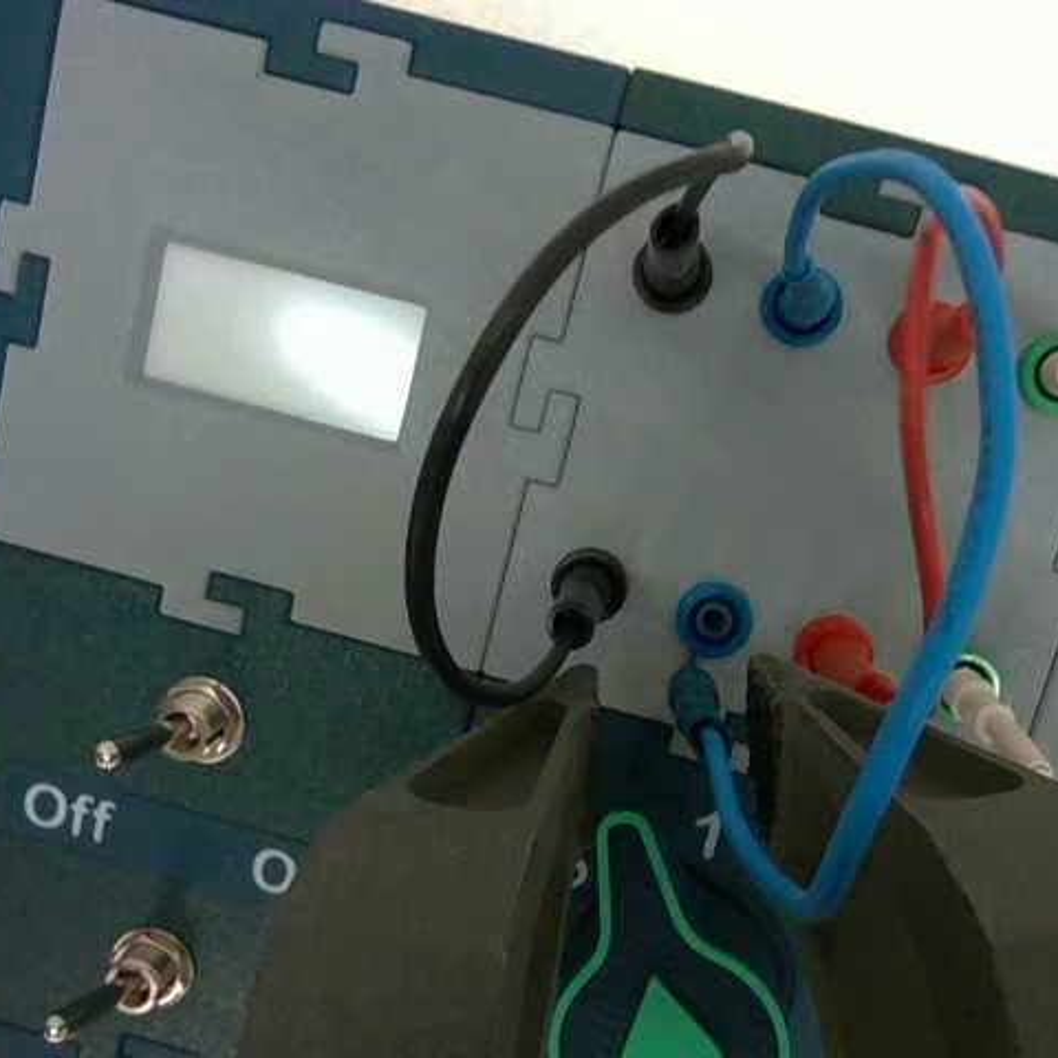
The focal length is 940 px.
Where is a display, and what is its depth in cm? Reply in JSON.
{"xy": [283, 336], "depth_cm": 16.6}
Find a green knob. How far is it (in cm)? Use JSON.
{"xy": [651, 970], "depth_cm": 15.6}
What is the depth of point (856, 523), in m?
0.164
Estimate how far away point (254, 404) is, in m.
0.168
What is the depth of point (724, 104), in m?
0.156
